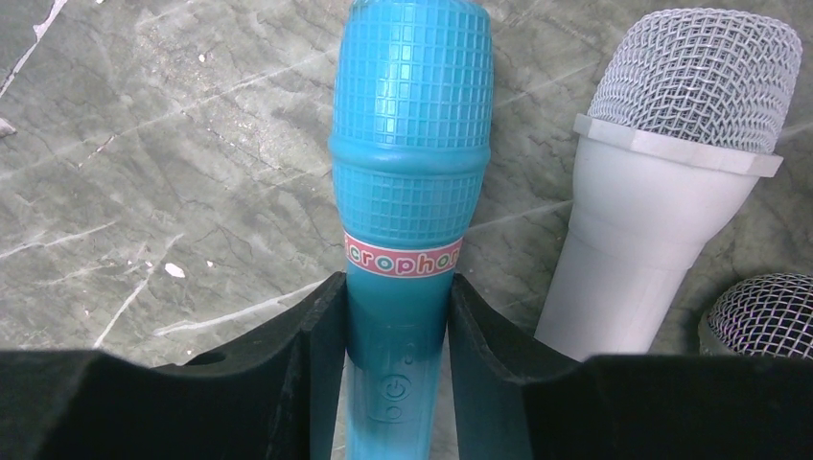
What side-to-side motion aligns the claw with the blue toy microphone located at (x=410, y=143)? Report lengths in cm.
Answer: 0.5 centimetres right
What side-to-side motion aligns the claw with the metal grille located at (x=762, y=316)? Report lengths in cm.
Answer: 11.4 centimetres right
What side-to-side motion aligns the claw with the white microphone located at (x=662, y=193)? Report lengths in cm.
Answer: 6.7 centimetres right
